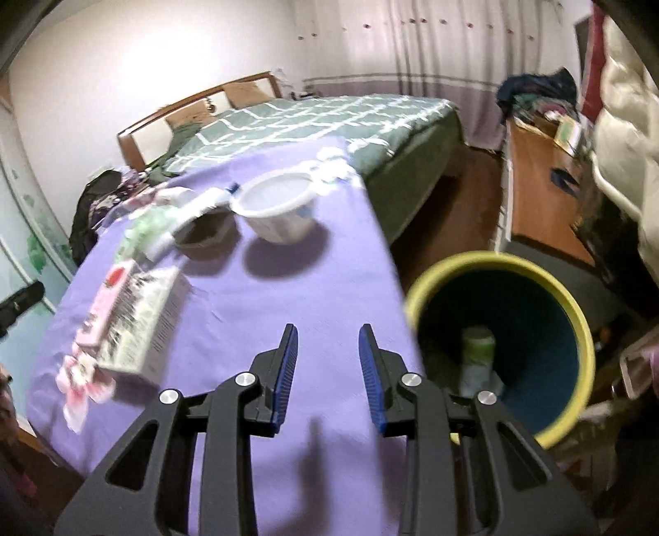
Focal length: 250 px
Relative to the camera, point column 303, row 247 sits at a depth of 25.8 cm.
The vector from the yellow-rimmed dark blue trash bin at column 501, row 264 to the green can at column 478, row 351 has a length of 12.9 cm.
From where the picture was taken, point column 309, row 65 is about 261.3 cm away.
